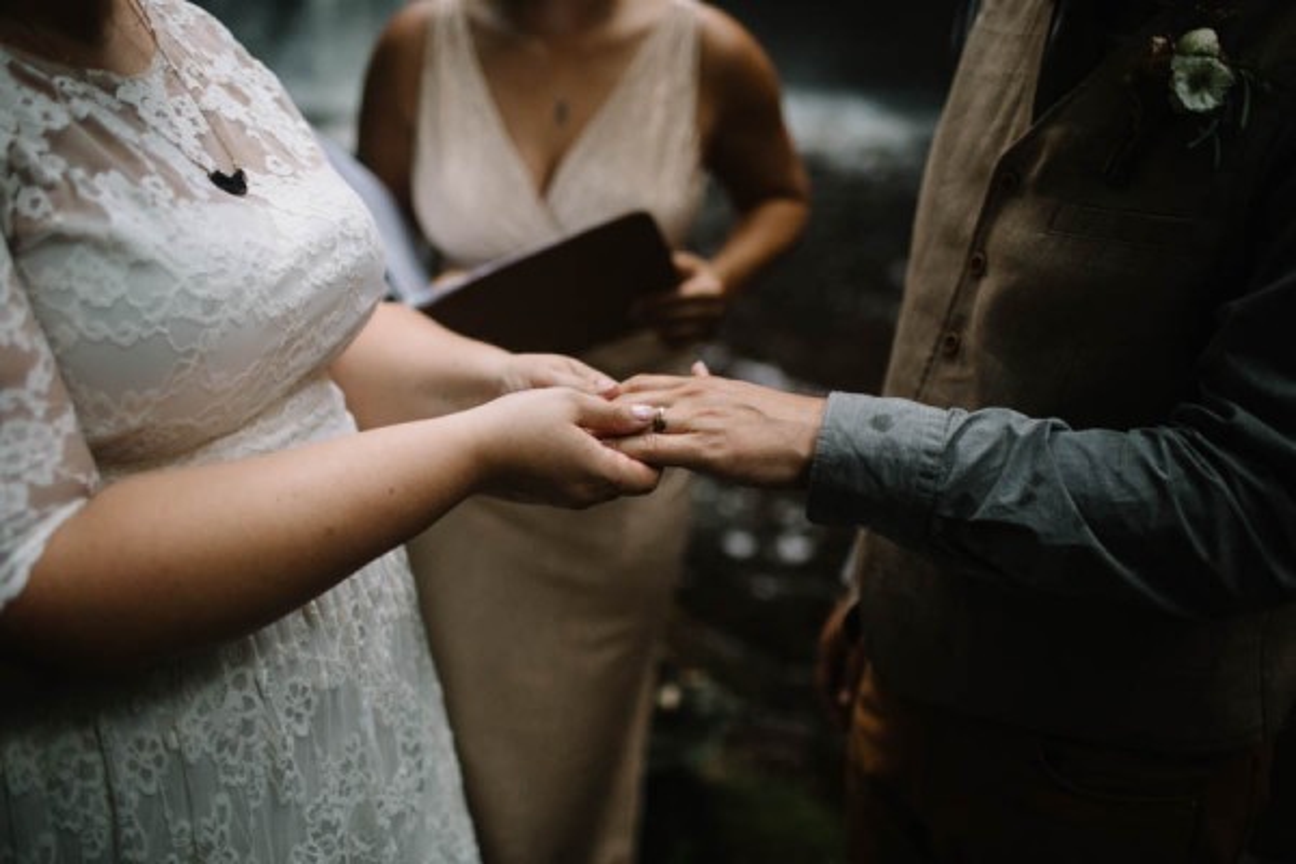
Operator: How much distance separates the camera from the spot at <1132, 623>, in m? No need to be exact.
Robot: ~1.12 m
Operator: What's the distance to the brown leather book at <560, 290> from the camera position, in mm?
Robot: ~1478 mm
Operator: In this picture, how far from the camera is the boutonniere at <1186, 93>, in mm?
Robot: ~969 mm
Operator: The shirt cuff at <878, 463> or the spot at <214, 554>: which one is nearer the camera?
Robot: the spot at <214, 554>
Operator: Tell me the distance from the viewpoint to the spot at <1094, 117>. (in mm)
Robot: ~1054 mm
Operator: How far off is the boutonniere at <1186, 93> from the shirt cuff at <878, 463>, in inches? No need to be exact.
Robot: ~13 in
